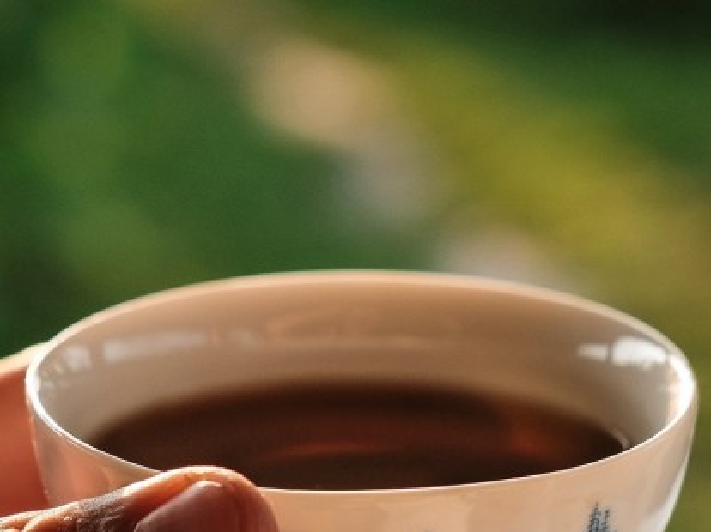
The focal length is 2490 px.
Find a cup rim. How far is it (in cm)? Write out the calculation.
Pixel: (375, 278)
Endpoints: (35, 356), (694, 376)
Span in the image = √((694 - 35)² + (376 - 356)²) = 659 px
Real span ≈ 7.9 cm
Depth = focal length × real span / span in the image = 2490 × 7.9 / 659 = 29.8 cm
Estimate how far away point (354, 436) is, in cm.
29.6
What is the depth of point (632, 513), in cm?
25.7
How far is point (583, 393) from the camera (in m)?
0.292
